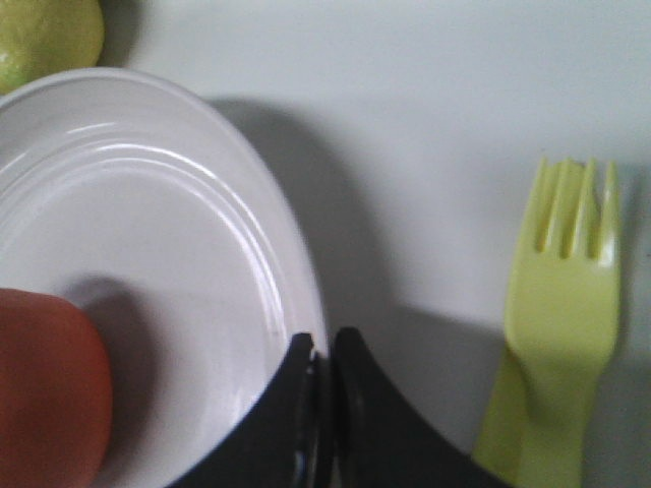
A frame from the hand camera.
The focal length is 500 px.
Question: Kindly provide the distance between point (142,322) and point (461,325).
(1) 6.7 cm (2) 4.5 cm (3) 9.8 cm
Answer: 3

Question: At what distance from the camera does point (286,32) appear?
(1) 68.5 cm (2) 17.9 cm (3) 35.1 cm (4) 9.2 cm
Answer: 2

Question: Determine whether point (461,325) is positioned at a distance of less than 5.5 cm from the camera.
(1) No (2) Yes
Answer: 1

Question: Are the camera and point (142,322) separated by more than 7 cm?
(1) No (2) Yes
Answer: 2

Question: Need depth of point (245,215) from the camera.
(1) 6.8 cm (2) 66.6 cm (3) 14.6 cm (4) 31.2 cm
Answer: 3

